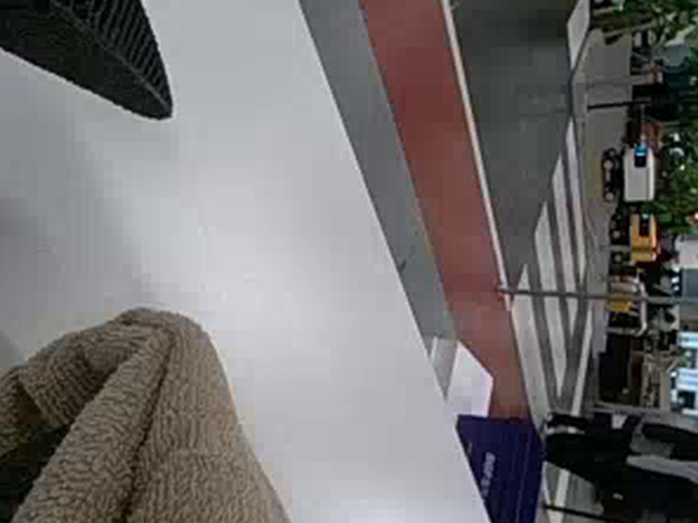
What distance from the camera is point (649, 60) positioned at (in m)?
7.833

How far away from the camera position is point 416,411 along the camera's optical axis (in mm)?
470

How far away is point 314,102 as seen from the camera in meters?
0.330

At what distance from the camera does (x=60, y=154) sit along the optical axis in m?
0.202

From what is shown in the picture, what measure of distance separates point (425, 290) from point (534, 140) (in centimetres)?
224.9

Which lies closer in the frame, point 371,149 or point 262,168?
point 262,168

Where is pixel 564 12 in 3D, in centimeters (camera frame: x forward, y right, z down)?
(502.7, 220.8, -254.8)

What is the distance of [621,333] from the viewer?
7.639 meters

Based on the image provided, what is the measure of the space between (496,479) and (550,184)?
3283 mm

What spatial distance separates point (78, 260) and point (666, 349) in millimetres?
9115

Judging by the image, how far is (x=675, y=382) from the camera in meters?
7.556

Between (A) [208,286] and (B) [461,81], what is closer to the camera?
(A) [208,286]

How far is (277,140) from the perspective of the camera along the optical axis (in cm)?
30.3

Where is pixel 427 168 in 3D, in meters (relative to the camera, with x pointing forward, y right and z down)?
(2.535, 0.398, -0.467)

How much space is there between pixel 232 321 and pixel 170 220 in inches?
2.61

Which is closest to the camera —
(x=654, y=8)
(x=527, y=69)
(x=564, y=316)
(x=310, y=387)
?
(x=310, y=387)

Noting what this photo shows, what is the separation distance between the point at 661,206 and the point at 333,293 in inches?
358.69

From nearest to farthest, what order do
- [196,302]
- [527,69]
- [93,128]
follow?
[93,128] < [196,302] < [527,69]

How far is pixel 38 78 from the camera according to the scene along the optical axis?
19.5 cm

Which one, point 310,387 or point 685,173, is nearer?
point 310,387

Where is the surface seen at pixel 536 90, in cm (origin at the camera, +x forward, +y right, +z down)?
(410.8, 155.3, -141.7)

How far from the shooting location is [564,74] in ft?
16.532
